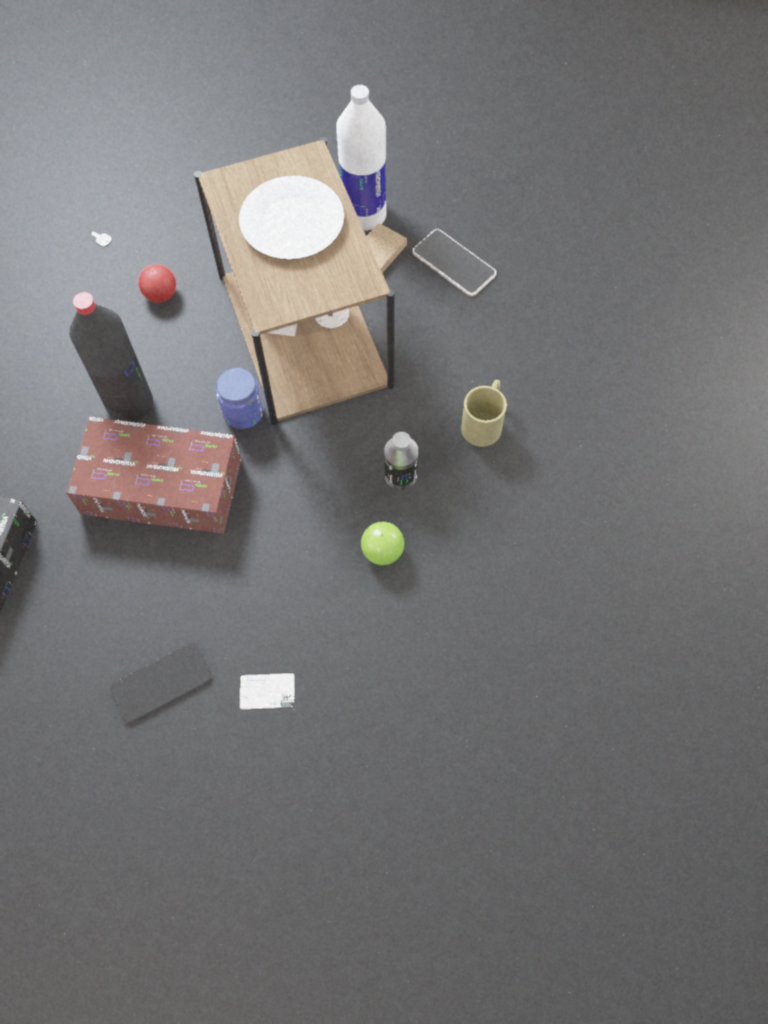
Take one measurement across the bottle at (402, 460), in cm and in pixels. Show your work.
Physical size ≈ 5.6 cm
Edges: (384, 460), (417, 460)
Apparent size = 417 - 384 = 33 px
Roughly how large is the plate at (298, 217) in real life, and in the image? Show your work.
Physical size ≈ 17.0 cm
Edges: (240, 217), (343, 217)
Apparent size = 343 - 240 = 103 px
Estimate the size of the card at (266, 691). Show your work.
Physical size ≈ 8.4 cm
Edges: (241, 692), (293, 690)
Apparent size = √((293 - 241)² + (692 - 690)²) = 52 px
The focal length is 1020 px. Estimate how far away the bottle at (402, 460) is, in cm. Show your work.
Depth = focal length × physical size / apparent size = 1020 × 5.6 / 33 = 173.1 cm
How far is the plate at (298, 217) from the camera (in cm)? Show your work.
Depth = focal length × physical size / apparent size = 1020 × 17.0 / 103 = 168.3 cm
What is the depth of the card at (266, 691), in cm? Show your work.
Depth = focal length × physical size / apparent size = 1020 × 8.4 / 52 = 164.8 cm
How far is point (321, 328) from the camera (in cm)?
193.7
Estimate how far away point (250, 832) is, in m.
1.564
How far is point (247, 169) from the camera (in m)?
1.744
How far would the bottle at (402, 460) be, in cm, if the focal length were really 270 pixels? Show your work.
Depth = focal length × physical size / apparent size = 270 × 5.6 / 33 = 45.8 cm
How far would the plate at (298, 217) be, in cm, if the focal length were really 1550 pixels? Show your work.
Depth = focal length × physical size / apparent size = 1550 × 17.0 / 103 = 255.8 cm
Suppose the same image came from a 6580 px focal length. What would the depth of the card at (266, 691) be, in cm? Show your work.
Depth = focal length × physical size / apparent size = 6580 × 8.4 / 52 = 1062.9 cm
